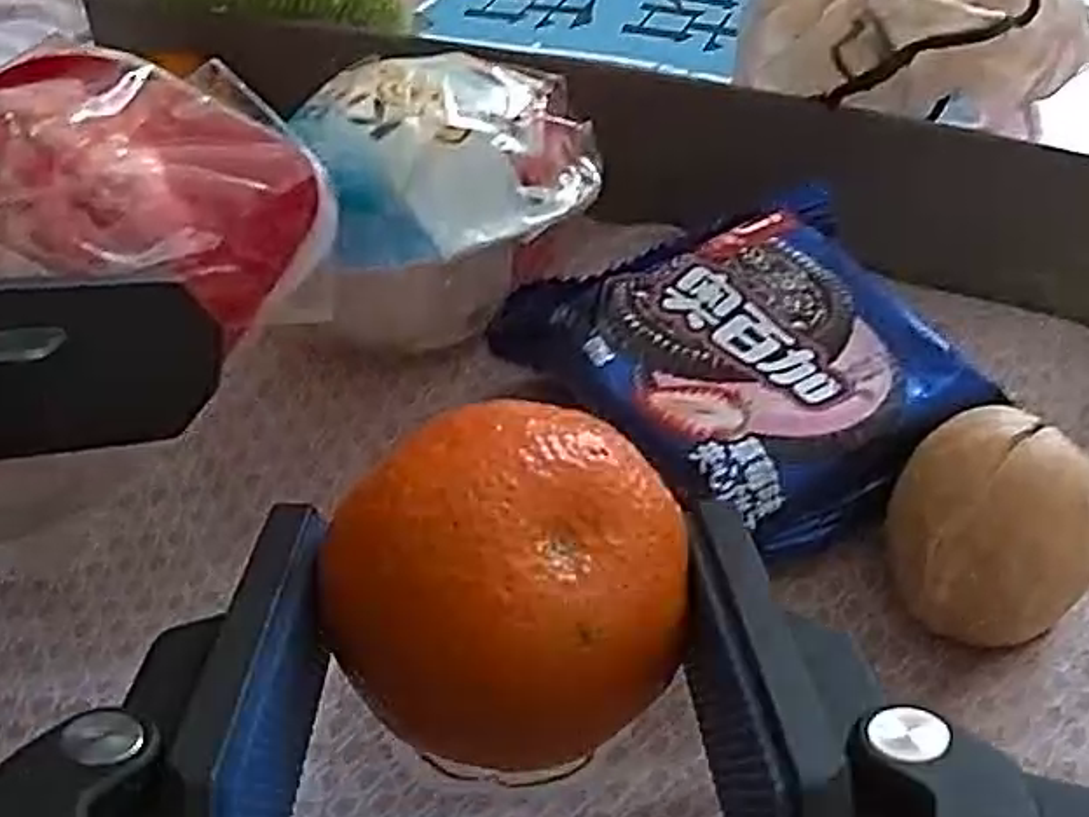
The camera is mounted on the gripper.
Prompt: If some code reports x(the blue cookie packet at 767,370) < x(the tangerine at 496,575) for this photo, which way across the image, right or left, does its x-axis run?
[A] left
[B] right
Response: A

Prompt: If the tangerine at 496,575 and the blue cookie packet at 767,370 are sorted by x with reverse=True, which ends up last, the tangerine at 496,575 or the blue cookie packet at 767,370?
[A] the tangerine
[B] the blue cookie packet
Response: A

